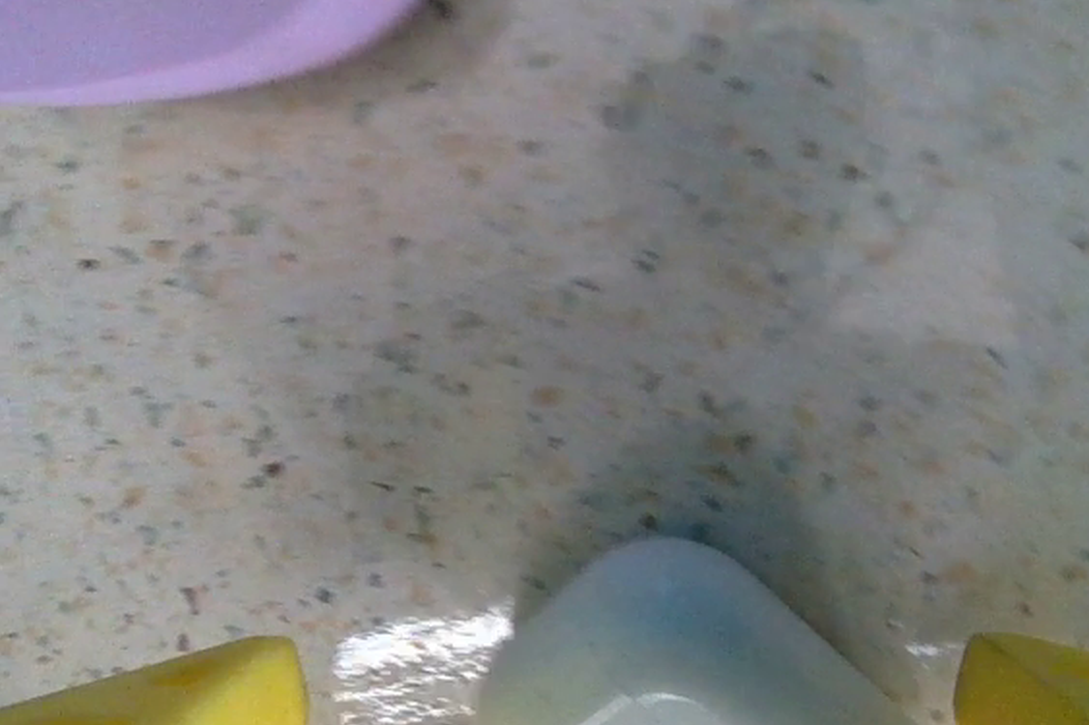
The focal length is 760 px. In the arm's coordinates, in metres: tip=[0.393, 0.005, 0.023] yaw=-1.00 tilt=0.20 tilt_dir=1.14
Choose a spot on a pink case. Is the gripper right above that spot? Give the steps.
Pink case: pixel (115, 8)
Going straight down, the gripper lands at: (629, 673)
Error right in the image ≈ -0.041 m
Error up in the image ≈ 0.073 m
Image right, in the arm's axes = (cos(yaw), sin(yaw)) = (cos(-1.00), sin(-1.00)) = (0.540, -0.841)
Image up, in the arm's axes = (-sin(yaw), cos(yaw)) = (0.841, 0.540)
Move = error right × image right + error up × image up = -0.041 × (0.540, -0.841) + 0.073 × (0.841, 0.540) = (0.039, 0.074) m
New position = tip + move = (0.393, 0.005) + (0.039, 0.074) = (0.432, 0.079) m
Distance to move = √(0.039² + 0.074²) = 0.084 m
Lined up (within 0.02 m)? 0.084 ≥ 0.02, so no
